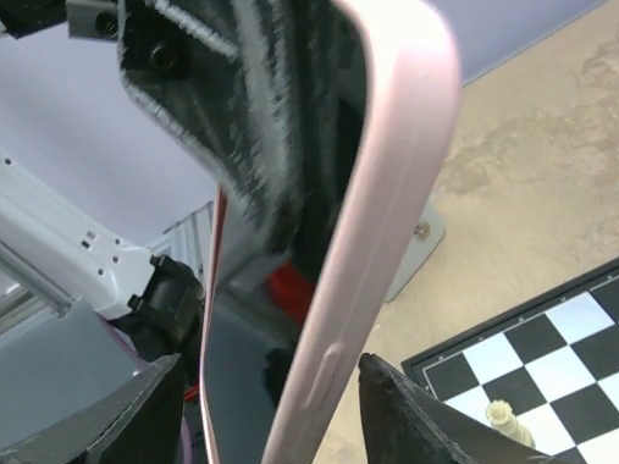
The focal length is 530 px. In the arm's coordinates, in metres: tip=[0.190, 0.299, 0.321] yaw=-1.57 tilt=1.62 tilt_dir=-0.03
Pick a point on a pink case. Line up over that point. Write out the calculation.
Pink case: at (404, 31)
Going straight down, the gripper lands at: (265, 394)
Offset right in the picture ~ 0.064 m
Offset up in the picture ~ -0.020 m (measured parallel to the ground, though from here the point appears above the landing spot)
Picture right, in the arm's axes = (cos(yaw), sin(yaw)) = (cos(-1.57), sin(-1.57)) = (0.001, -1.000)
Picture up, in the arm's axes = (-sin(yaw), cos(yaw)) = (1.000, 0.001)
Move = offset right * picture right + offset up * picture up = 0.064 * (0.001, -1.000) + (-0.020) * (1.000, 0.001) = (-0.020, -0.064) m
Goal = tip + move = (0.190, 0.299) + (-0.020, -0.064) = (0.170, 0.235) m
Length of the move = sqrt((-0.020)**2 + (-0.064)**2) = 0.067 m
Lined up before moving (within 0.02 m)? 0.067 >= 0.02, so no
